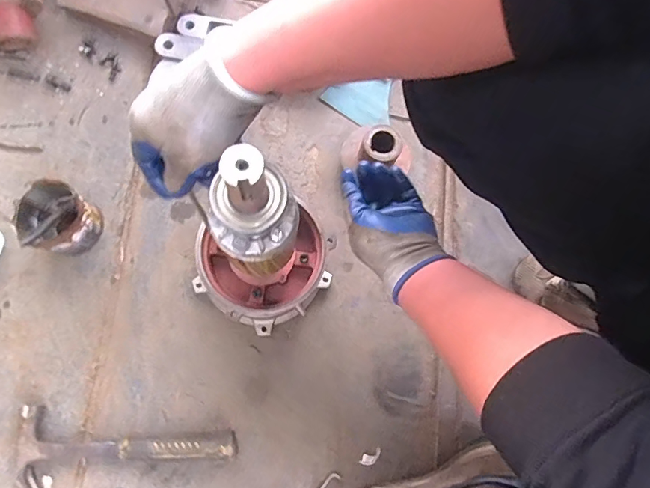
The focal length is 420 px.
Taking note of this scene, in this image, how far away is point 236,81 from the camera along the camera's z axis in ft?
0.967

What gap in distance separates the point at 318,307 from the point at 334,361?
0.088m

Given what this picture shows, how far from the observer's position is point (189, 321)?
662 mm

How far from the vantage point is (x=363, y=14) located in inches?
10.59

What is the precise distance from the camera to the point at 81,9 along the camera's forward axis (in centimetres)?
73.7

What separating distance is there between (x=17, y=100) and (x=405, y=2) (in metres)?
0.771

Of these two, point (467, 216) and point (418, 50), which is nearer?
point (418, 50)

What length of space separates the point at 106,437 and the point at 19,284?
0.286 m

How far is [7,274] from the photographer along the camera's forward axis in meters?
0.668

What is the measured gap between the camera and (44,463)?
59.7 cm

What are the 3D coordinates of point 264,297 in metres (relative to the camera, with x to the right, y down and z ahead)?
(-0.078, 0.069, 0.542)

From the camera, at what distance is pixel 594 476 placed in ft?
0.840

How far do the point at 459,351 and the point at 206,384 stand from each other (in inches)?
16.86

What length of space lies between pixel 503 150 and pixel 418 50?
0.427ft

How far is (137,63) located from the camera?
759 millimetres

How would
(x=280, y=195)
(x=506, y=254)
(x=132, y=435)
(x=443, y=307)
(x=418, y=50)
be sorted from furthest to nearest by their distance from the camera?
(x=506, y=254) → (x=132, y=435) → (x=443, y=307) → (x=280, y=195) → (x=418, y=50)

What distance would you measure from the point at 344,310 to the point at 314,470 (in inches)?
9.51

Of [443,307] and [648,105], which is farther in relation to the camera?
[443,307]

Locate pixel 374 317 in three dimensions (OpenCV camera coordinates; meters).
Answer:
(0.080, 0.120, 0.691)

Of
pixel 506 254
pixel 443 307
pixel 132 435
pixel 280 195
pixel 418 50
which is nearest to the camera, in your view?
pixel 418 50

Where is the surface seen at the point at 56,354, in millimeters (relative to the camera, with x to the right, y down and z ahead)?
(-421, 174, 646)

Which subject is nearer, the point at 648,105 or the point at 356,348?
the point at 648,105

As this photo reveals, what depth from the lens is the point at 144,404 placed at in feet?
2.072
